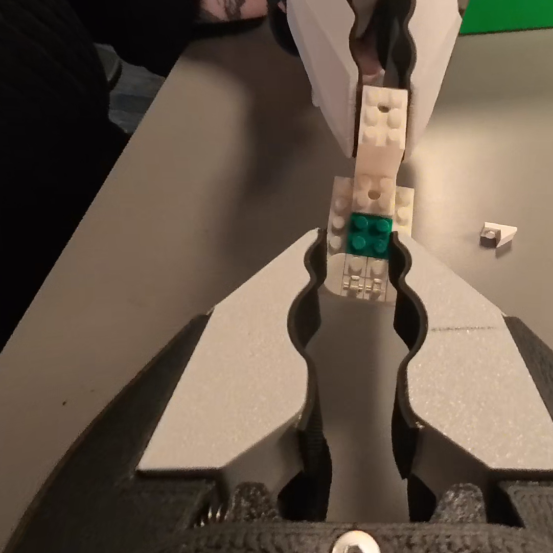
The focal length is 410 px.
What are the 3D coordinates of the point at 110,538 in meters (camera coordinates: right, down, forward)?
(-0.021, 0.035, 0.062)

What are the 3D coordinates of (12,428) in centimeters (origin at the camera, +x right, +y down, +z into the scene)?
(-9.6, 5.8, 18.3)

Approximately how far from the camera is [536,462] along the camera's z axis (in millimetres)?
57

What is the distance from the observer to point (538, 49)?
262 mm

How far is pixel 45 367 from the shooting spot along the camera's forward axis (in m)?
0.195

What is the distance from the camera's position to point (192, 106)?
27.2 centimetres

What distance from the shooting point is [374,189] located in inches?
5.69

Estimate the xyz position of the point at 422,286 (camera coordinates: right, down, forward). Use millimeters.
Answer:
(38, 3, 99)

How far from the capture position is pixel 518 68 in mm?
255

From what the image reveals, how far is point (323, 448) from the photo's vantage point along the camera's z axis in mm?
156

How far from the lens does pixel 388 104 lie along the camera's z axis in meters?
0.140

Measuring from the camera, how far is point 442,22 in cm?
15.0
